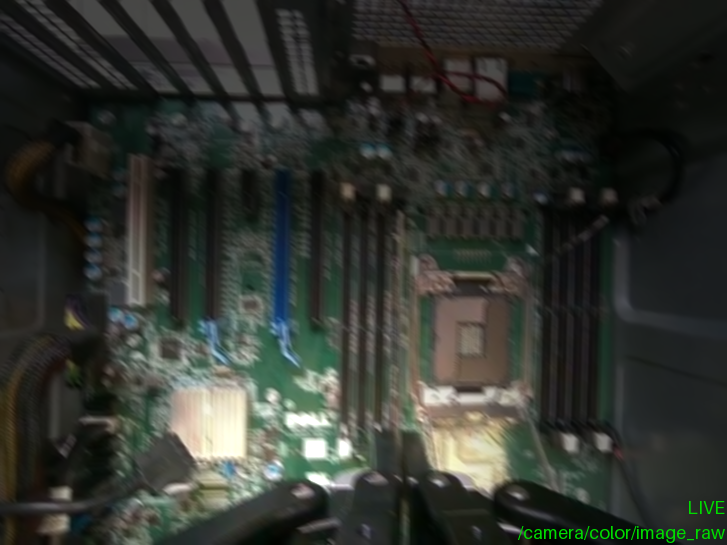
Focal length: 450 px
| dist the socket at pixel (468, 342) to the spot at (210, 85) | 214 millimetres |
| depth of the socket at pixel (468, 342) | 278 millimetres |
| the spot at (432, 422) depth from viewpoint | 278 millimetres |
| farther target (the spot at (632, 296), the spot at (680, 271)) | the spot at (632, 296) |
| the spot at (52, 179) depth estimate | 243 millimetres |
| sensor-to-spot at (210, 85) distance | 250 millimetres |
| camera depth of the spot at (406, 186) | 276 millimetres |
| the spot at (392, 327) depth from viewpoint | 274 millimetres |
